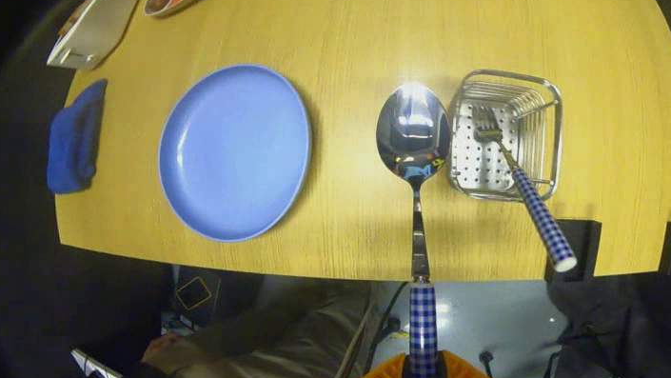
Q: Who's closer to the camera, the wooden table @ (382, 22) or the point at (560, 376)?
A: The wooden table @ (382, 22).
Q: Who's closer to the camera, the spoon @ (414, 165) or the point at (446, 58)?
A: The spoon @ (414, 165).
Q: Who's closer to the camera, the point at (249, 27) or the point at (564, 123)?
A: The point at (564, 123).
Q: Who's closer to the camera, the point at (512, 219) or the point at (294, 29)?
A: The point at (512, 219).
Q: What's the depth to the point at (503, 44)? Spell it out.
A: Twenty-seven centimetres.
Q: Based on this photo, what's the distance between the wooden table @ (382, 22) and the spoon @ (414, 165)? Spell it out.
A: Twenty-five centimetres.
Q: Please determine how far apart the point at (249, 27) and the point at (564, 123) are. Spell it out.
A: Forty centimetres.
